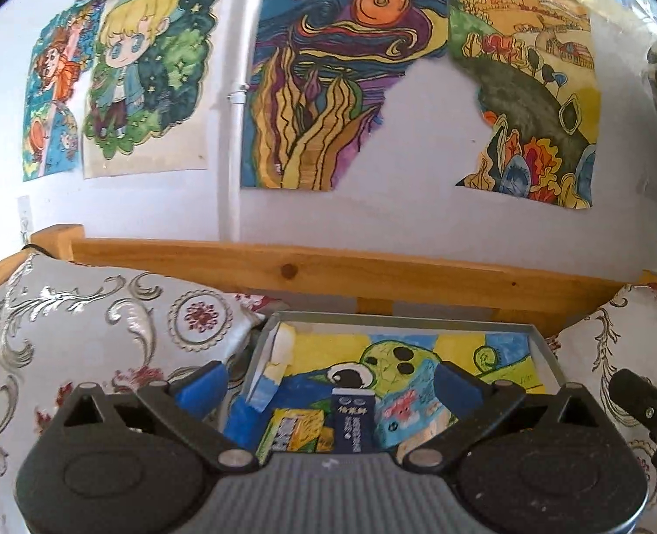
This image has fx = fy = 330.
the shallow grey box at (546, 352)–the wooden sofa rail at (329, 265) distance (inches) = 12
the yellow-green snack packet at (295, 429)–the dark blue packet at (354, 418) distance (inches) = 2
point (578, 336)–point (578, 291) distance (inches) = 3
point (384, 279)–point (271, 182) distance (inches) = 8
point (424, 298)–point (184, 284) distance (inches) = 11
